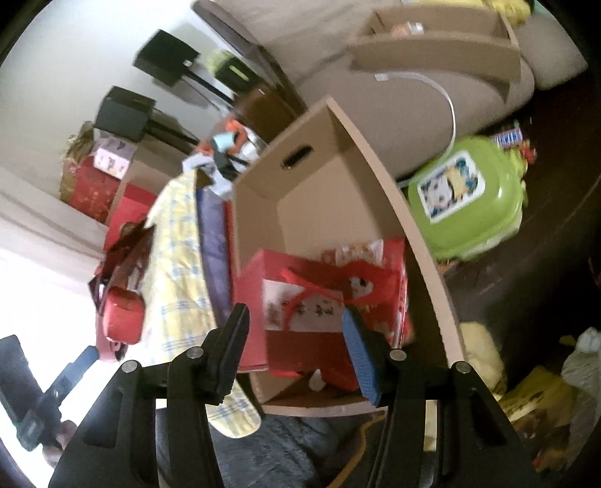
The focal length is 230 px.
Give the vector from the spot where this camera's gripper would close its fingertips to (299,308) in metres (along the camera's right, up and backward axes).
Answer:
(0.004, -0.022, -0.092)

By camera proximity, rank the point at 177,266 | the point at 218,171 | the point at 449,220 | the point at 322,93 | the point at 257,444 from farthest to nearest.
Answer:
the point at 218,171 > the point at 322,93 > the point at 449,220 > the point at 177,266 > the point at 257,444

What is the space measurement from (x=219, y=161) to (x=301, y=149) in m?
0.371

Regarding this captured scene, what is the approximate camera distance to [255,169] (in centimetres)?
39.8

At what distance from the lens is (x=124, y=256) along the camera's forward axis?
0.939 feet

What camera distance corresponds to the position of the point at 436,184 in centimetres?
38.8

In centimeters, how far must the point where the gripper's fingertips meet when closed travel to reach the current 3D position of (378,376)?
6.9

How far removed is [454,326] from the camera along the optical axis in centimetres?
13.4

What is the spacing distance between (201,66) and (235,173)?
652 mm

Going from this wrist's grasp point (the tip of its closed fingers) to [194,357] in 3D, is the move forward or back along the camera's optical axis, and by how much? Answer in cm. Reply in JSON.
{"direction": "back", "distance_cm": 5.6}

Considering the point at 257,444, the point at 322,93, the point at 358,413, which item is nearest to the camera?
the point at 358,413

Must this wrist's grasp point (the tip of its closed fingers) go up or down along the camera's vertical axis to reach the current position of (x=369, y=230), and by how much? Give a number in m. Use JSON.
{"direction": "up", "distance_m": 0.064}

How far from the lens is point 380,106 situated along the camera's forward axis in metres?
0.370

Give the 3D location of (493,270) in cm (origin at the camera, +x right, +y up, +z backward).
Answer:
(56.8, -6.0, -47.9)

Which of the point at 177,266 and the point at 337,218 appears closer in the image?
the point at 177,266

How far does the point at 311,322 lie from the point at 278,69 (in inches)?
28.29

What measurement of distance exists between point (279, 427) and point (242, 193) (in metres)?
0.388

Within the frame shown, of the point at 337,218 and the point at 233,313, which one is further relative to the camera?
the point at 337,218

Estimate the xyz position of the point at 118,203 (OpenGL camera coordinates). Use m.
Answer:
(-0.708, 0.184, -0.717)

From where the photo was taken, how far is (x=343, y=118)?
26.6 centimetres

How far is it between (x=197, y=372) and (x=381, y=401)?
6.5 cm

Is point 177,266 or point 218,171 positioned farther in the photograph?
point 218,171

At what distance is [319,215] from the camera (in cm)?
39.7

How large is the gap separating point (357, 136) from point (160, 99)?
41.84 inches

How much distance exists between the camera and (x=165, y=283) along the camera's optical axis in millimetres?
268

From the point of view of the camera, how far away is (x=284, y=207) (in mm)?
465

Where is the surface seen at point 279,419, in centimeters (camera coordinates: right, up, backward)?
(-2.0, -22.1, -24.1)
